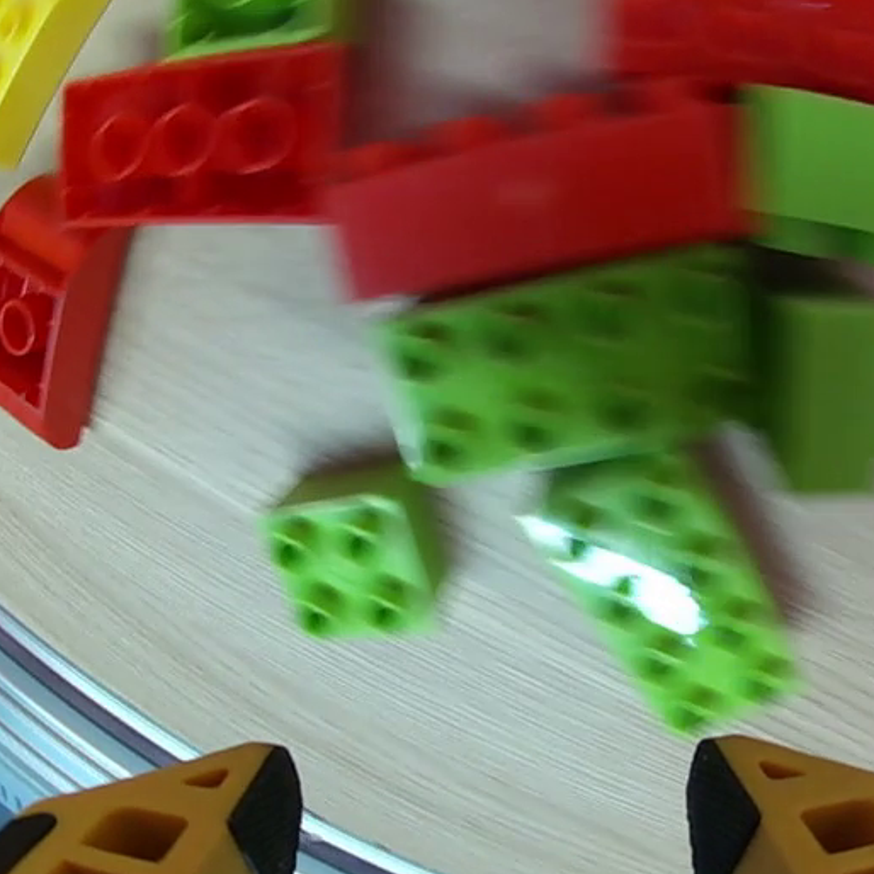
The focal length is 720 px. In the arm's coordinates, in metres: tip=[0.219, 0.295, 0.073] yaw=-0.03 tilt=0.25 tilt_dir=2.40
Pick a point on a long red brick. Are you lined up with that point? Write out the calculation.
Long red brick: at (529, 215)
Where the gripper would land: (552, 556)
Offset right in the picture ≈ -0.001 m
Offset up in the picture ≈ 0.072 m
Picture right, in the arm's axes = (cos(yaw), sin(yaw)) = (cos(-0.03), sin(-0.03)) = (1.000, -0.030)
Picture up, in the arm's axes = (-sin(yaw), cos(yaw)) = (0.030, 1.000)
Move = offset right × picture right + offset up × picture up = -0.001 × (1.000, -0.030) + 0.072 × (0.030, 1.000) = (0.001, 0.072) m
Goal = tip + move = (0.219, 0.295) + (0.001, 0.072) = (0.220, 0.367) m
Distance to move = √(0.001² + 0.072²) = 0.072 m
Lined up (within 0.02 m)? 0.072 ≥ 0.02, so no
